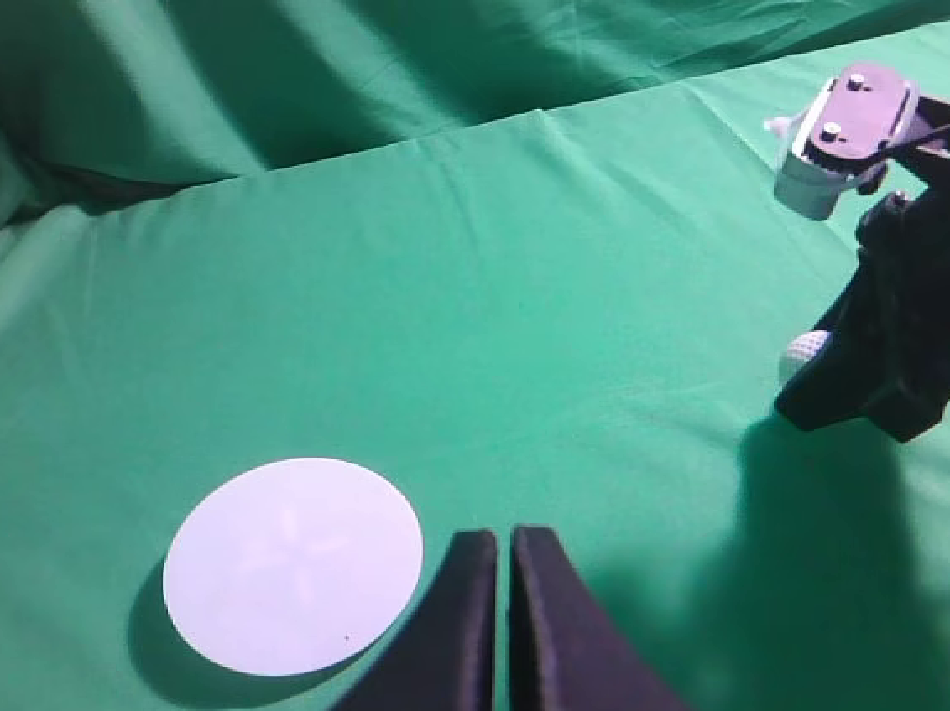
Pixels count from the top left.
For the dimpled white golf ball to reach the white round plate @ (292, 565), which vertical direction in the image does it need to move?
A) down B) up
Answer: A
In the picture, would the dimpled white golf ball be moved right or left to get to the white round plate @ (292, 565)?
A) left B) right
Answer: A
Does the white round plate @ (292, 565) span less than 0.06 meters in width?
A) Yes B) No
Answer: B
